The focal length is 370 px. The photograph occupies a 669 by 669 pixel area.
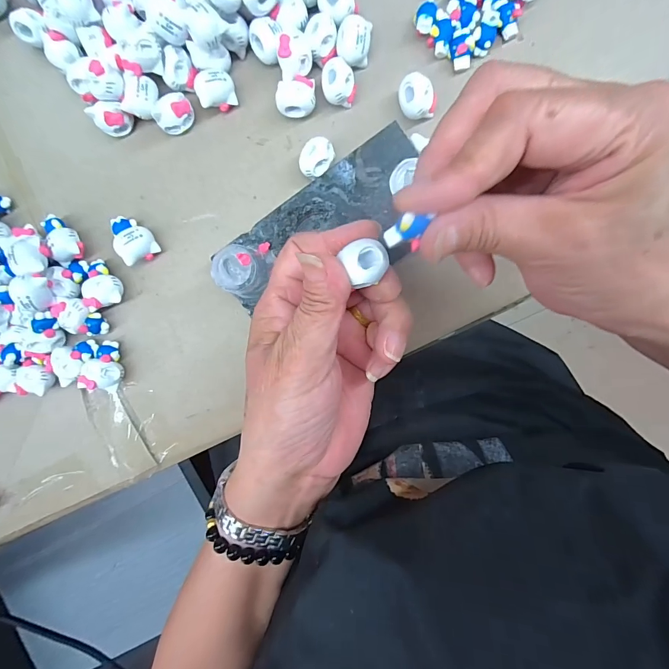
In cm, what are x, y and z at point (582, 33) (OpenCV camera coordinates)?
(16.0, -19.4, 24.1)

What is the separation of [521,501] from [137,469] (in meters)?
0.26

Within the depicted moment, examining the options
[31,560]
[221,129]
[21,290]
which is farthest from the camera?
[31,560]

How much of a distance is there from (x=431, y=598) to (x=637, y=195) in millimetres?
157

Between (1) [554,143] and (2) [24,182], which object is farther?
(2) [24,182]

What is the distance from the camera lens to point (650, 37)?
0.786ft

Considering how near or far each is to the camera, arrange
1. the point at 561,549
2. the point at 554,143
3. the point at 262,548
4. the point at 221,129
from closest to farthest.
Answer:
1. the point at 554,143
2. the point at 561,549
3. the point at 262,548
4. the point at 221,129

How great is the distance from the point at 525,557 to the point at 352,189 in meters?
0.21

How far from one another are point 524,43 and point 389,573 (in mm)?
317

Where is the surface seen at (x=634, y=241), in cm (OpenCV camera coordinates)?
(10.1, -3.1, 12.7)

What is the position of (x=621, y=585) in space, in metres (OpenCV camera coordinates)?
(0.104, 0.091, 0.138)

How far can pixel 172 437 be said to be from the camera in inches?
10.84

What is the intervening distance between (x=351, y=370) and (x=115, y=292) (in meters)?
0.17

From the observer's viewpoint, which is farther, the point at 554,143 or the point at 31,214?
the point at 31,214

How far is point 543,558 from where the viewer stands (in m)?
0.15

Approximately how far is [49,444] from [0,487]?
2.21 inches

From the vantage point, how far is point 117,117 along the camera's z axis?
243 mm

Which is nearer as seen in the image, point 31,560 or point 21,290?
point 21,290

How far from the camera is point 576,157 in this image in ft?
0.39

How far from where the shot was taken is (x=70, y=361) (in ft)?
0.82

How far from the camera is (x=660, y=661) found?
4.80 inches

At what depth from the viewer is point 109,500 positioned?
0.54m

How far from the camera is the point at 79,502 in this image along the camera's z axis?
28.0 centimetres
